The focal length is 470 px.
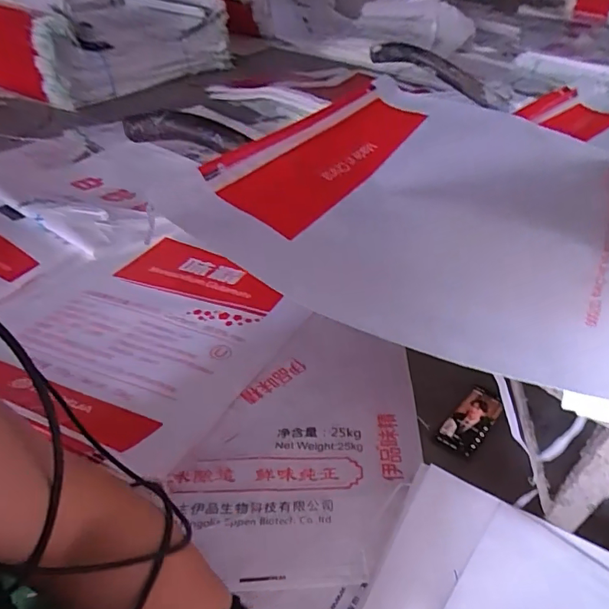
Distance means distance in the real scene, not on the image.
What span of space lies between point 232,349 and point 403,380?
1.122 feet

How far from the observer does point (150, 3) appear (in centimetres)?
257.7

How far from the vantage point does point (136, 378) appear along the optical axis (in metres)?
0.899

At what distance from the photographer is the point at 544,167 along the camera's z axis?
0.598 meters

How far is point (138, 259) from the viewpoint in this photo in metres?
1.193

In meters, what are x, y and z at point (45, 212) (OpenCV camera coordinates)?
(-0.631, -0.214, 1.368)

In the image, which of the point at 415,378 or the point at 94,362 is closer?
the point at 415,378

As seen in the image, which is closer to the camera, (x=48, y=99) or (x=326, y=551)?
(x=326, y=551)

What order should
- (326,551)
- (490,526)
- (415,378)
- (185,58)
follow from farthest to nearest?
(185,58)
(415,378)
(326,551)
(490,526)

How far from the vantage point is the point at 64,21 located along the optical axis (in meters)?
2.119

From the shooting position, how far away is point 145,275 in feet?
3.832

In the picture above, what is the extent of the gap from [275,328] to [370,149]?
1.504ft

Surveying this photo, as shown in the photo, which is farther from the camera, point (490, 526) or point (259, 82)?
point (259, 82)

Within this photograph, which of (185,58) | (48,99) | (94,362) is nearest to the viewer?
(94,362)

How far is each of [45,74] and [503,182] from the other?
6.740 ft

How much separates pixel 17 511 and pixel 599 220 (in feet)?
1.718

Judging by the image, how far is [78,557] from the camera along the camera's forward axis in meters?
0.332

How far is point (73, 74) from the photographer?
6.972 ft

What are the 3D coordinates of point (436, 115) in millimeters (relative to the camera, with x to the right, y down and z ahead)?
(198, -268, 706)

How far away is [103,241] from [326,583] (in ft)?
3.184

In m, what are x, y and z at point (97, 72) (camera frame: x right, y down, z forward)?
(-0.819, -0.930, 2.296)

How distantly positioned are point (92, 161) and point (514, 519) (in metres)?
1.715

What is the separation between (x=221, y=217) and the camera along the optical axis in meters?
0.466
